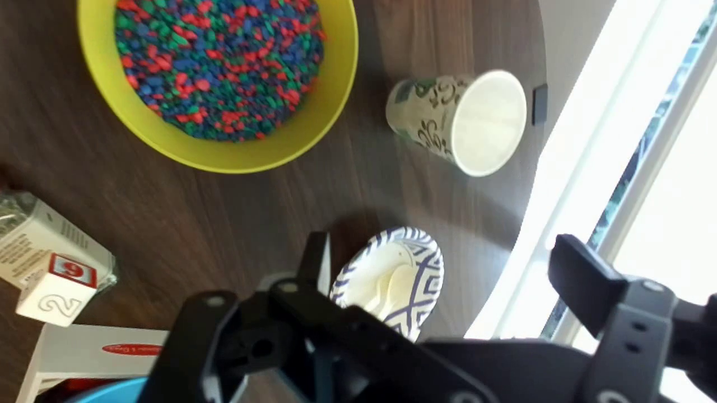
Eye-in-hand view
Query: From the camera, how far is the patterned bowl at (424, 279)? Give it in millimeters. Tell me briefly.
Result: In camera coordinates, the patterned bowl at (424, 279) has a depth of 506 millimeters.
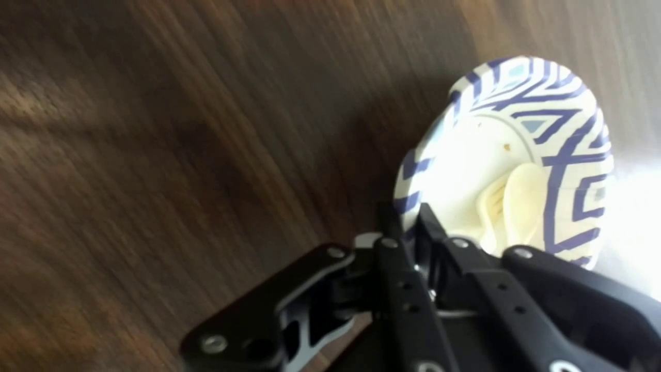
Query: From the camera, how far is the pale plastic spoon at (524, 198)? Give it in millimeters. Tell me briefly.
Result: In camera coordinates, the pale plastic spoon at (524, 198) has a depth of 212 millimeters.
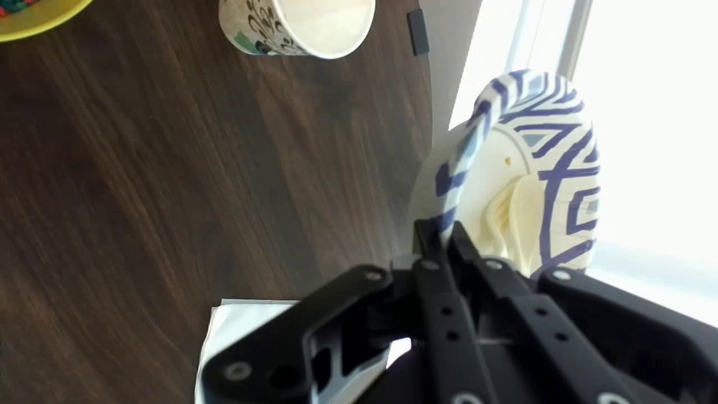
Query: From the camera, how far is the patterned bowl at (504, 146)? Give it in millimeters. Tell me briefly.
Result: In camera coordinates, the patterned bowl at (504, 146) has a depth of 212 millimeters.
